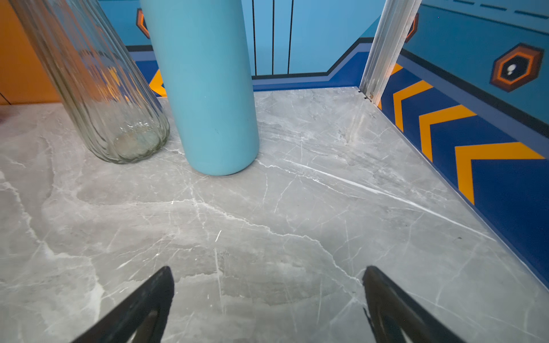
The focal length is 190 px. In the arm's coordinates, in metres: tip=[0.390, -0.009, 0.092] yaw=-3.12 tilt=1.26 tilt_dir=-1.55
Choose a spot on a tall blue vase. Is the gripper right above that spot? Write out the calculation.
Tall blue vase: at (197, 31)
Spot straight below the gripper: (266, 313)
Error right in the image ≈ -0.051 m
Error up in the image ≈ 0.139 m
Image right, in the arm's axes = (cos(yaw), sin(yaw)) = (cos(-3.12), sin(-3.12)) = (-1.000, -0.022)
Image up, in the arm's axes = (-sin(yaw), cos(yaw)) = (0.022, -1.000)
Move = error right × image right + error up × image up = -0.051 × (-1.000, -0.022) + 0.139 × (0.022, -1.000) = (0.054, -0.138) m
New position = tip + move = (0.390, -0.009) + (0.054, -0.138) = (0.444, -0.147) m
Length of the move = √(0.054² + (-0.138)²) = 0.148 m
Lined up (within 0.02 m)? 0.148 ≥ 0.02, so no
